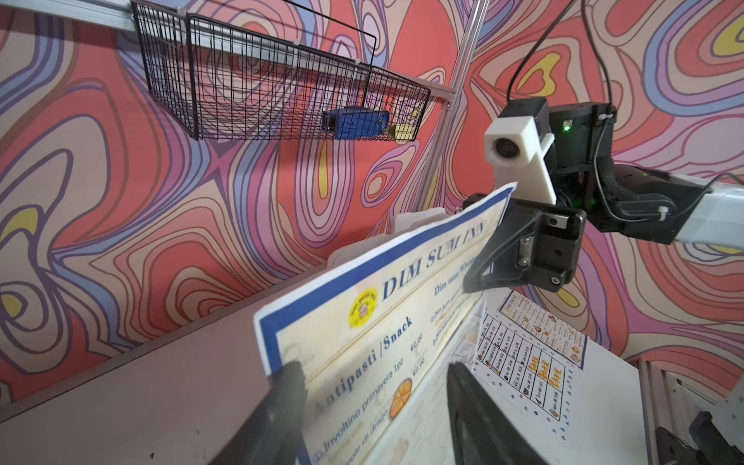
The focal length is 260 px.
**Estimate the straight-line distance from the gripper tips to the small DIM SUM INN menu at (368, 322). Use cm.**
2.0

